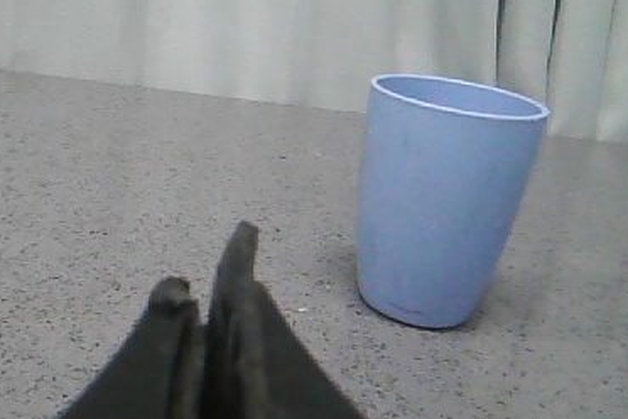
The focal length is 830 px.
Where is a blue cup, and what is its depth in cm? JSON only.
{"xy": [451, 146], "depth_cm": 34.3}
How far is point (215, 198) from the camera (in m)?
0.517
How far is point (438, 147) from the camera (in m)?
0.346
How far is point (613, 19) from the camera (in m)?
0.799
